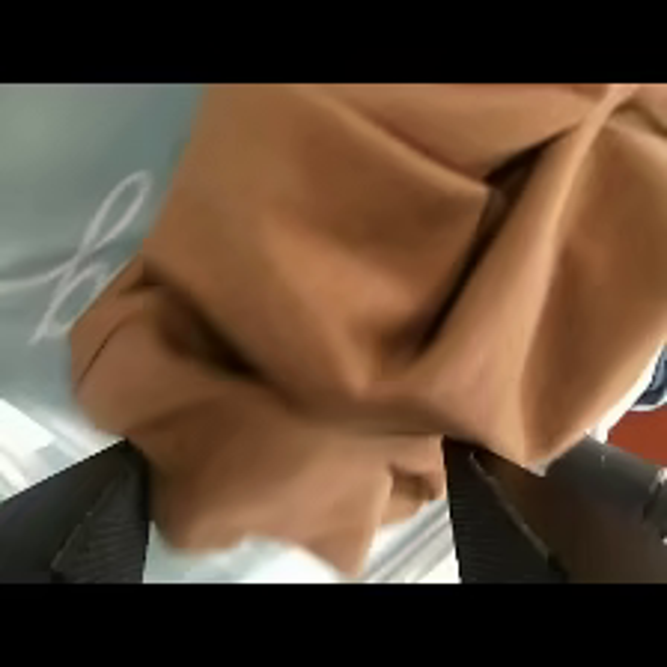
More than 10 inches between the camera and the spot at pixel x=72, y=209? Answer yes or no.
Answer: No
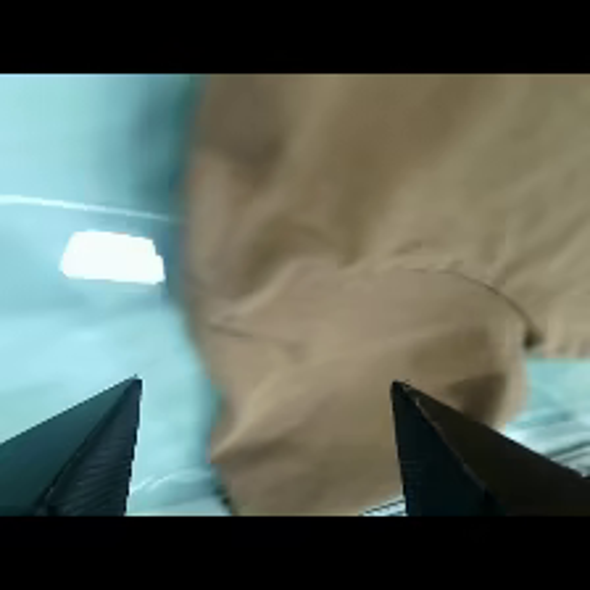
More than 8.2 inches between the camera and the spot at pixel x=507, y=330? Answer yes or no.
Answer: Yes
